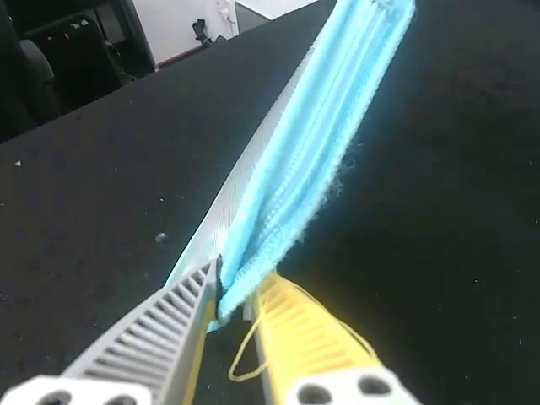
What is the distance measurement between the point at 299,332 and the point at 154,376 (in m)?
0.035

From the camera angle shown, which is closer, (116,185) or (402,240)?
(402,240)

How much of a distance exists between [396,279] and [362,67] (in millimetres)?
179

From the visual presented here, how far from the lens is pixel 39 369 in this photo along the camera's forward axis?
27.6cm

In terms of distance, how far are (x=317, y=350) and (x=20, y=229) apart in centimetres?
37.4

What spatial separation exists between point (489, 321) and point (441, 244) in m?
0.060

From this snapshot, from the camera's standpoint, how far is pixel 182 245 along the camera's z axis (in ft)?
1.058

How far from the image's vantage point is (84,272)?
1.063 ft

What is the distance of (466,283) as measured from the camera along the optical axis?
0.260 m

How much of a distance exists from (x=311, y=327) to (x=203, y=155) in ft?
1.024

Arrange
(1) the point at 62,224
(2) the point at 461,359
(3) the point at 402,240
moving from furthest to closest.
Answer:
(1) the point at 62,224 > (3) the point at 402,240 > (2) the point at 461,359

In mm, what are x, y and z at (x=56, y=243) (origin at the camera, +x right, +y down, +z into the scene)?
(-186, 42, 352)

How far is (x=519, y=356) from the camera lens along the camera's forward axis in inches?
8.91

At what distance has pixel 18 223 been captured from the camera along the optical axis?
37.8 cm

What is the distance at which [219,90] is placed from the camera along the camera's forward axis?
1.504 feet

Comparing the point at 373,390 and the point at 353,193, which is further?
the point at 353,193

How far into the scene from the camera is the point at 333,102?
0.135 meters

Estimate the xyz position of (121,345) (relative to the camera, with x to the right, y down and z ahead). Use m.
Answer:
(-0.031, 0.033, 0.086)

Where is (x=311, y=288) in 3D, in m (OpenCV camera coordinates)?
(0.037, 0.066, 0.277)

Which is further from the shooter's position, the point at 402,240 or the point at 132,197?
the point at 132,197

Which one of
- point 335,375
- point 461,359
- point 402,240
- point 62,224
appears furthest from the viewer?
point 62,224

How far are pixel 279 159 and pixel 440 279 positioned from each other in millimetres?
190

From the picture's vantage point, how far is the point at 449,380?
22.5 centimetres
